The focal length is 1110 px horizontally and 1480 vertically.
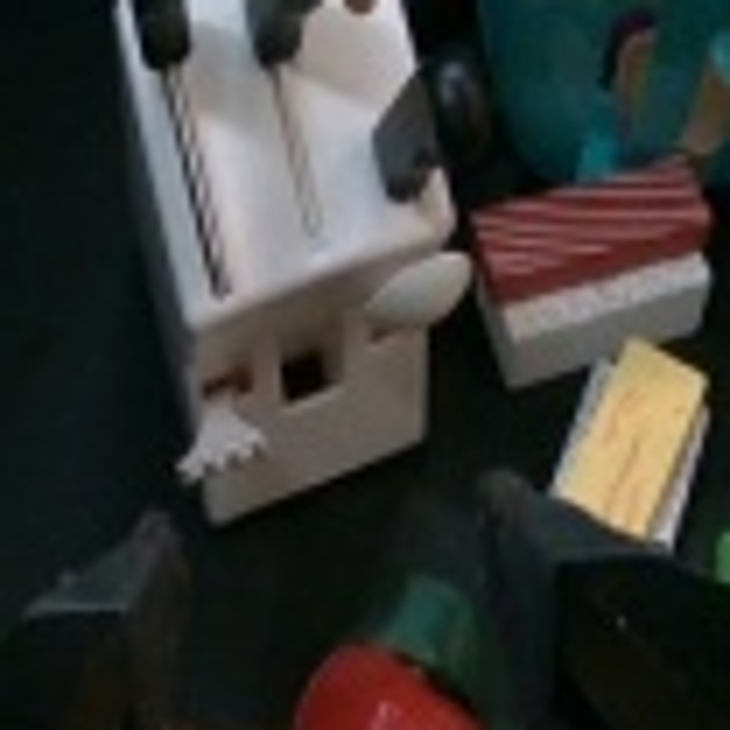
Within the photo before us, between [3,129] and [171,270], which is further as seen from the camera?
[3,129]

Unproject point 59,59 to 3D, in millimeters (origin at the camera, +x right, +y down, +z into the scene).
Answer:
(-114, -85, 406)

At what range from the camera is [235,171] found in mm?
246

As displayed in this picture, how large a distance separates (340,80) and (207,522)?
0.364ft

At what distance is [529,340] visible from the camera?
0.321m

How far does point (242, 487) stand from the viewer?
305 mm

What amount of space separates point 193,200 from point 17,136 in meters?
0.168

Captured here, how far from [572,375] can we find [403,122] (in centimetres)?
12.3

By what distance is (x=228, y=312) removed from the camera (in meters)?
0.246

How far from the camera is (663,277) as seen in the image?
1.072ft

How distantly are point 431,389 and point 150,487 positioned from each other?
3.39 inches

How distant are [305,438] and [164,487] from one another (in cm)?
4.8

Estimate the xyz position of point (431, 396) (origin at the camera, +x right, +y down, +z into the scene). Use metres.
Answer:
(0.020, 0.007, 0.331)

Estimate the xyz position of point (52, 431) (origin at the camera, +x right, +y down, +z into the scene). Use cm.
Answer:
(-9.5, 1.5, 33.1)

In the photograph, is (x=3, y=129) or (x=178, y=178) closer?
(x=178, y=178)

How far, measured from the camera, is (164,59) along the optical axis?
227mm

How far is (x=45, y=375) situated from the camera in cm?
34.0

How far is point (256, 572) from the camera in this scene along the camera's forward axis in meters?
0.307

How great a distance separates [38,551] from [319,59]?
13.8 centimetres

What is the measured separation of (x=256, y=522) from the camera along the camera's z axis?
314 mm
